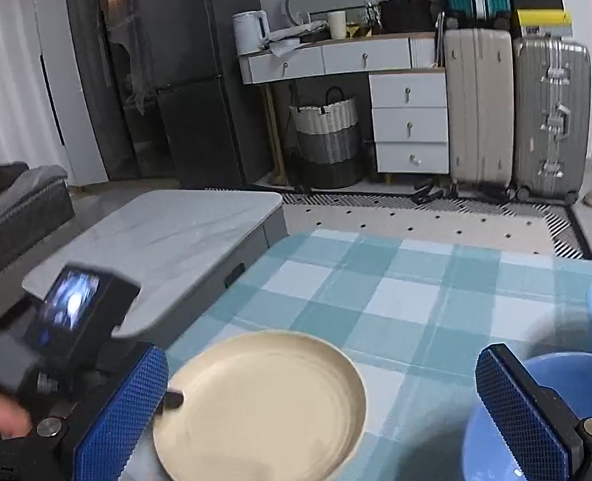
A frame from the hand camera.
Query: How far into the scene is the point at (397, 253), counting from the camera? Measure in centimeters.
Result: 52.7 centimeters.
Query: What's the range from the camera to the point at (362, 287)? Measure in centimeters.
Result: 47.5 centimeters.
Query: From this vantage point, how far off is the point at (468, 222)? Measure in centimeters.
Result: 140.5 centimeters.
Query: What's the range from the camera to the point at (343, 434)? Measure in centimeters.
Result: 29.6 centimeters.
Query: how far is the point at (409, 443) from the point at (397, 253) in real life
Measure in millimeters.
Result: 299 millimeters.
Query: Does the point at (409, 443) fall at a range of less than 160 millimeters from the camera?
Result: No.
